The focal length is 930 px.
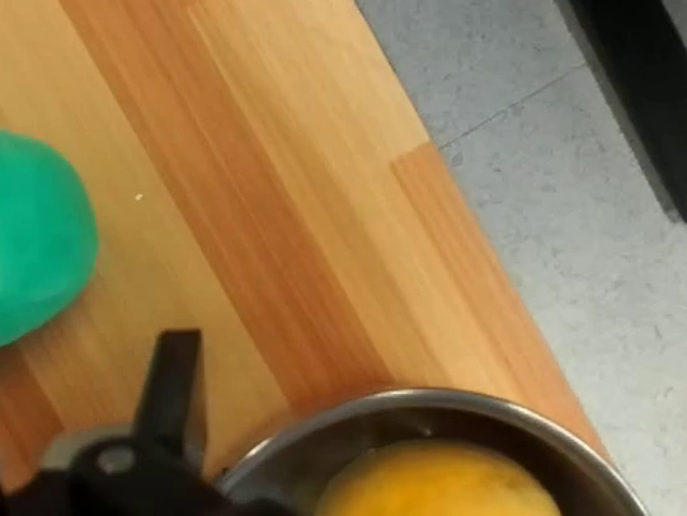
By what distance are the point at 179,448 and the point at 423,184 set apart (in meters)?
0.176

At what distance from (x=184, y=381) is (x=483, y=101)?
2.600 ft

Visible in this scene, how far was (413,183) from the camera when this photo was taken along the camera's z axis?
0.284 metres

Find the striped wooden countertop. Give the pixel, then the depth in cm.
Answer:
(267,187), 28.0 cm

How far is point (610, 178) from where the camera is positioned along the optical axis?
907 millimetres

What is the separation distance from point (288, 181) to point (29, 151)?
0.266 ft

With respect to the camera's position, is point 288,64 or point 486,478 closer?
point 486,478

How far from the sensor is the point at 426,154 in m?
0.284

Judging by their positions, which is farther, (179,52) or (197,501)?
(179,52)

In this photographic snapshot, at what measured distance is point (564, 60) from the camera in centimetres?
90.3

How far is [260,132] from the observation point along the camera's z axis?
0.917ft

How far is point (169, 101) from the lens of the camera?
27.6cm

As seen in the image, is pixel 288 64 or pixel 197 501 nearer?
pixel 197 501

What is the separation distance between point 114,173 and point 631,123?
0.723m

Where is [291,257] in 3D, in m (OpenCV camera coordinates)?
(-0.016, 0.000, 0.280)

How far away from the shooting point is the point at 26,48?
0.888 feet

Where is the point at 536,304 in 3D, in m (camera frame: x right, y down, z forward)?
(0.185, 0.045, 0.900)

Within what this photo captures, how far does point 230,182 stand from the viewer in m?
0.278
